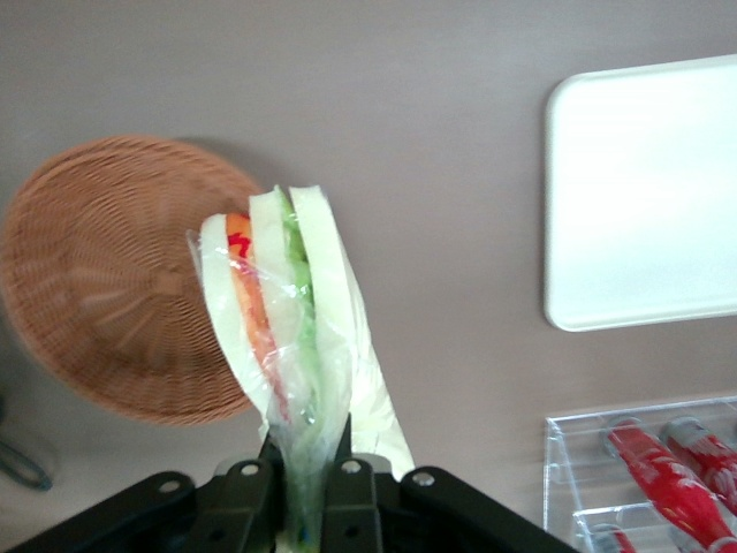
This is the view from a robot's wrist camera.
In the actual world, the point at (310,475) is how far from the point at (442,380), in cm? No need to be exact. 43 centimeters
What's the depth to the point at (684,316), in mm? 504 millimeters
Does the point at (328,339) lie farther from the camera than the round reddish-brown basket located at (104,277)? no
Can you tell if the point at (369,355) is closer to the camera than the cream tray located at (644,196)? yes
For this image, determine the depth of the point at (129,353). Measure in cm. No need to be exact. 49 centimeters
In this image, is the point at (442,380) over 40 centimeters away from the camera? yes
